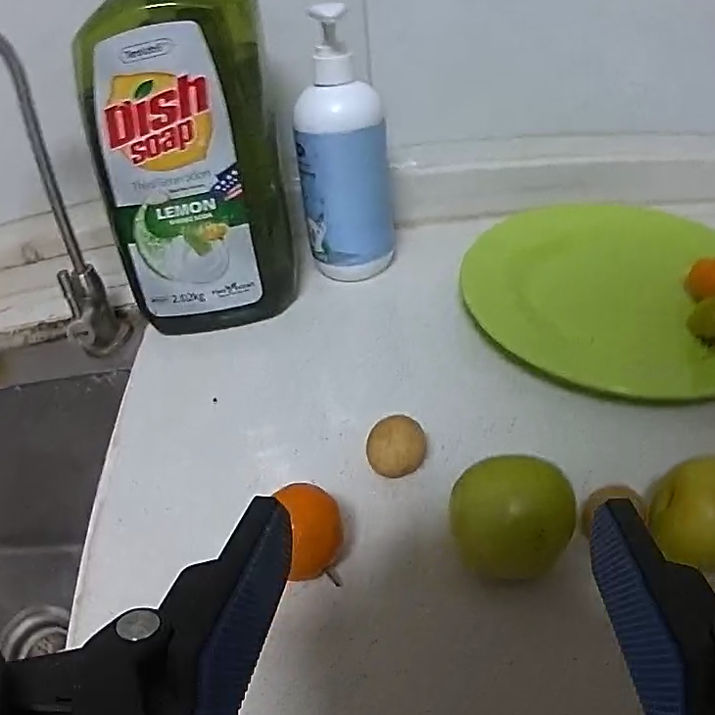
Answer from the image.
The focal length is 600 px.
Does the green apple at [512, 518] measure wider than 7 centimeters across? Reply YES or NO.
NO
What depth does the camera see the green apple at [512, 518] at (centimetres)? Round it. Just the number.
21
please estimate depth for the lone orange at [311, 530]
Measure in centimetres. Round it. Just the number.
22
